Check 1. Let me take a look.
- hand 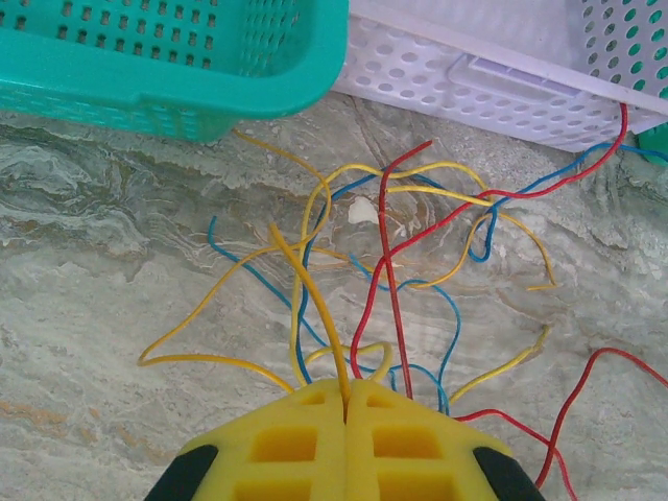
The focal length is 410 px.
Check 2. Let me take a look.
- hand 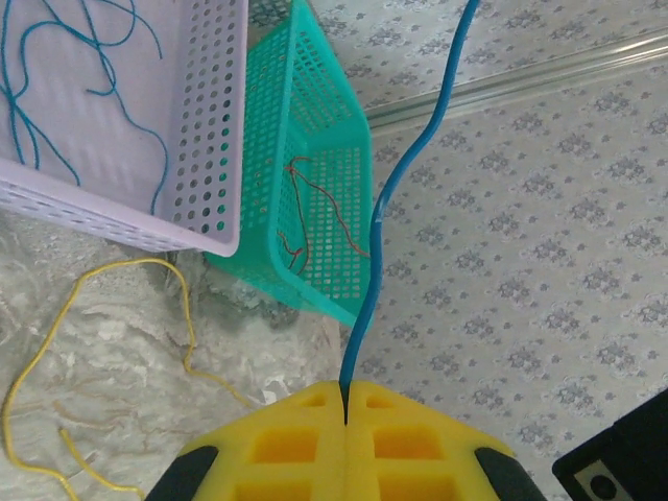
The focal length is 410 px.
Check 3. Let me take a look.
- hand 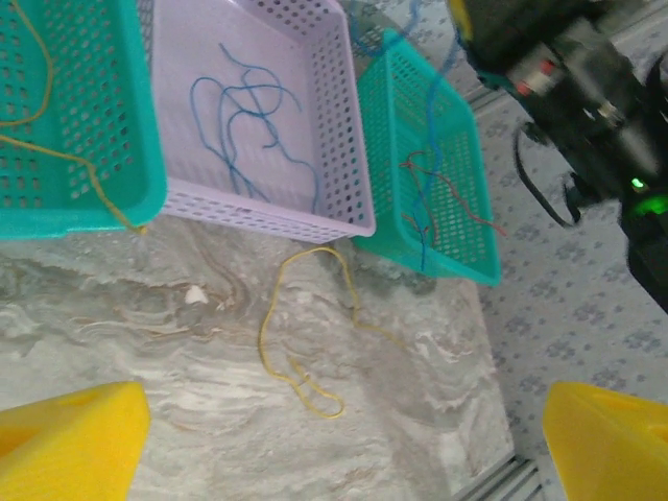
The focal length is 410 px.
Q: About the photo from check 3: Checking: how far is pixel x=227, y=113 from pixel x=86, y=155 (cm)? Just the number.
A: 19.3
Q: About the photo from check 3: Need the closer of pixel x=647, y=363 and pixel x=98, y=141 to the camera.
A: pixel x=98, y=141
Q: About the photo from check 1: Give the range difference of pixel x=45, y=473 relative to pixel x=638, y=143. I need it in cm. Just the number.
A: -17.2
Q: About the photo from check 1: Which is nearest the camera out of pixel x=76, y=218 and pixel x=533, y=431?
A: pixel x=76, y=218
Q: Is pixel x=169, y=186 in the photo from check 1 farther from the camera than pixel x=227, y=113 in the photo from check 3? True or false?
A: False.
